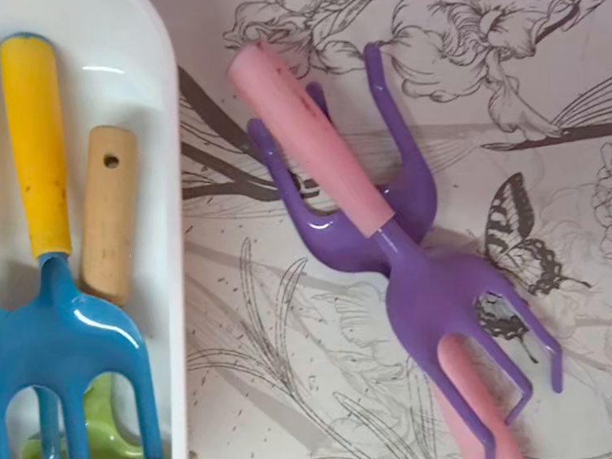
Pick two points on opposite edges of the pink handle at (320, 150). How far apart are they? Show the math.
True size ≈ 9.8 cm
Endpoints: (240, 51), (381, 226)
Apparent size = √((381 - 240)² + (226 - 51)²) = 225 px
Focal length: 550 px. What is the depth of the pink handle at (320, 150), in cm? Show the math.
Depth = focal length × true size / apparent size = 550 × 9.8 / 225 = 24.0 cm
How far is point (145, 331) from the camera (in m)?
0.276
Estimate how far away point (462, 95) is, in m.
0.285
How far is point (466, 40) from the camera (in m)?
0.287
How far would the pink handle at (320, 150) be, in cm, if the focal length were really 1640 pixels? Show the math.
Depth = focal length × true size / apparent size = 1640 × 9.8 / 225 = 71.4 cm
